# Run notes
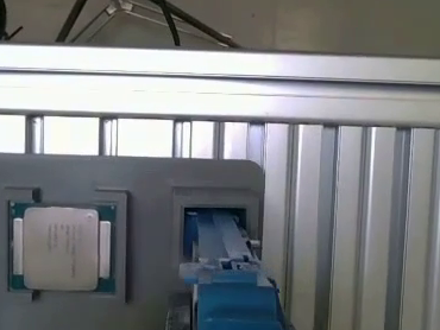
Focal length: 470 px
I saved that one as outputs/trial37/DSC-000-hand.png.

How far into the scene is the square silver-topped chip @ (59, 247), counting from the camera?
9.0 inches
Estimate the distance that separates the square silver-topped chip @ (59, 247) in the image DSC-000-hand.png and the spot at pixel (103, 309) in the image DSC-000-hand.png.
1.6 inches
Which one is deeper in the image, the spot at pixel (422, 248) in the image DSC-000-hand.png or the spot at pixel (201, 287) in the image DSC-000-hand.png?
the spot at pixel (422, 248) in the image DSC-000-hand.png
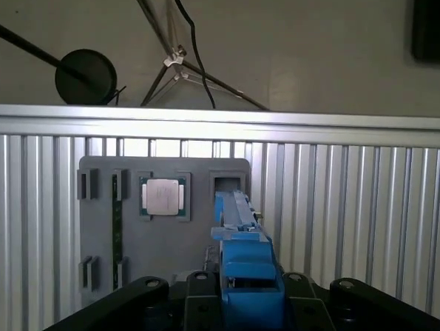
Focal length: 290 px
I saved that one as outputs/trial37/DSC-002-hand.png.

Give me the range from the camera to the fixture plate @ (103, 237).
13.6 inches
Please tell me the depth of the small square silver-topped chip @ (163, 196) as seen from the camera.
13.3 inches
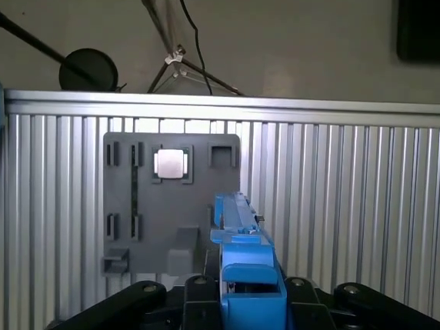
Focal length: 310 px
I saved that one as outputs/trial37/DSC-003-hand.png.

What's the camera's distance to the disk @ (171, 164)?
17.5 inches
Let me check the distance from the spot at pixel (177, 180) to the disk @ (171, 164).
1.1 inches
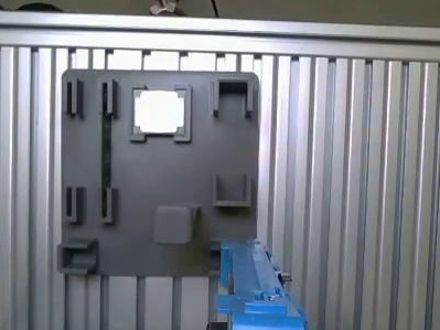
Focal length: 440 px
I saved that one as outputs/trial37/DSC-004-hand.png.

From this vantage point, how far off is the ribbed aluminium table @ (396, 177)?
18.5 inches
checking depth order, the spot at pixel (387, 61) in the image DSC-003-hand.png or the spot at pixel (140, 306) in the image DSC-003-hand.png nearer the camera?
the spot at pixel (140, 306) in the image DSC-003-hand.png
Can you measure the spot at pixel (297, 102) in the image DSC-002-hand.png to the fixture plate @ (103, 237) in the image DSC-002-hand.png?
39.7 inches
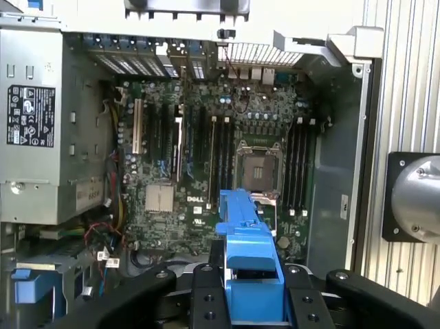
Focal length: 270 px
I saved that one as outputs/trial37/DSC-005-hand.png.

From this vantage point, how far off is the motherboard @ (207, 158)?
17.5 inches
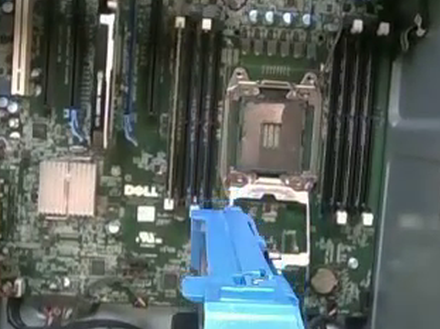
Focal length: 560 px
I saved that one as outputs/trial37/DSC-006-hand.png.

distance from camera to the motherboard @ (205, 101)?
17.4 inches
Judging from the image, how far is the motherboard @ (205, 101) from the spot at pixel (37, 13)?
5.8 inches
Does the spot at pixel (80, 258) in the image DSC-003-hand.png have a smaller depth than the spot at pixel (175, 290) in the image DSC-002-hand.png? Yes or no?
no
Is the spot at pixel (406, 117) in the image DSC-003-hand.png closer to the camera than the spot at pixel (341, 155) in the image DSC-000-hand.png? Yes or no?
no
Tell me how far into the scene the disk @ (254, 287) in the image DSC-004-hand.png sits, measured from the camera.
5.7 inches
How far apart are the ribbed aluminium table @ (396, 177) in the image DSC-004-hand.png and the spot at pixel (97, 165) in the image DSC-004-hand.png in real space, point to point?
12.5 inches
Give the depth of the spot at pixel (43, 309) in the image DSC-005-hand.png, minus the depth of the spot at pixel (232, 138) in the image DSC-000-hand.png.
5.3 inches
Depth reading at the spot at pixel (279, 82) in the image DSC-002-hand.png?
46.5 inches
